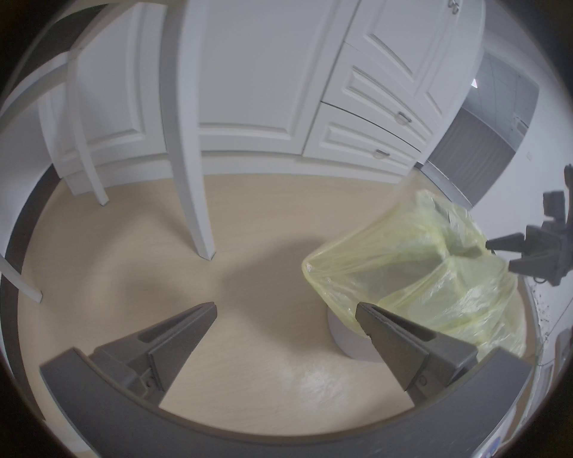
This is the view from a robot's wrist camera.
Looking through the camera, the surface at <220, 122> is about 0.323 metres away.
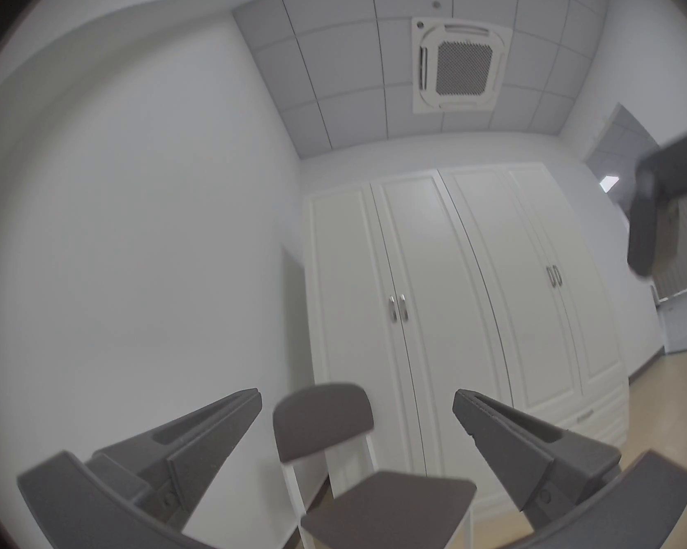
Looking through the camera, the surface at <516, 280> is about 0.787 metres away.
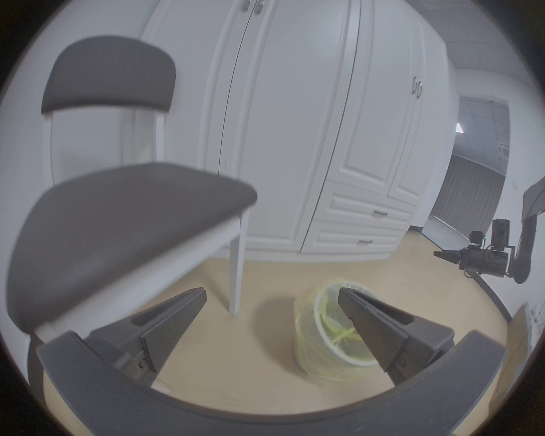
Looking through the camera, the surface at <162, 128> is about 0.348 metres away.
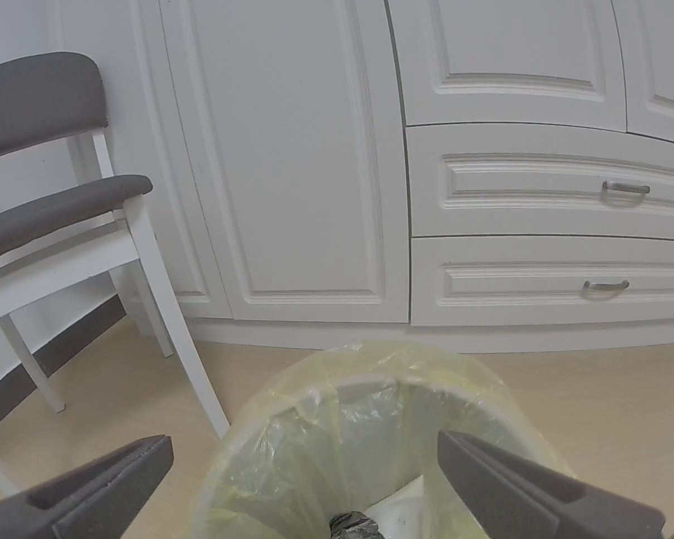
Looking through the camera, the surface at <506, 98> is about 0.387 metres away.
